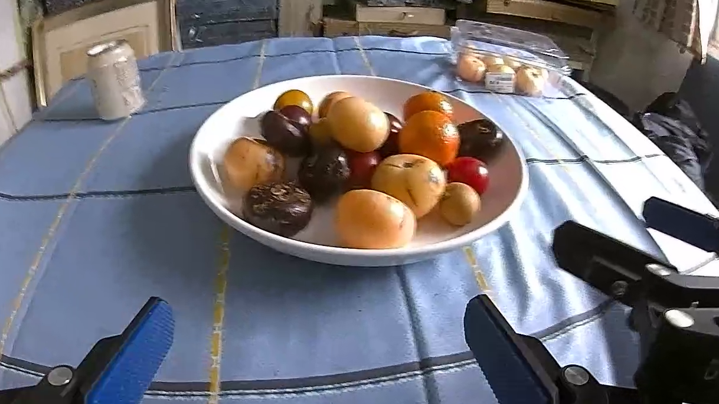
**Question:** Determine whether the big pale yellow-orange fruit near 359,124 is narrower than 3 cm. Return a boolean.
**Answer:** false

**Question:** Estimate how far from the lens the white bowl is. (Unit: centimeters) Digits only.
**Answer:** 31.6

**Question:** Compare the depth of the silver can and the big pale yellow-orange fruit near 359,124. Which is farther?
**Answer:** silver can

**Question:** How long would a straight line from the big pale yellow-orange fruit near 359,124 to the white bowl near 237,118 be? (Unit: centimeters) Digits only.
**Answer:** 13.2

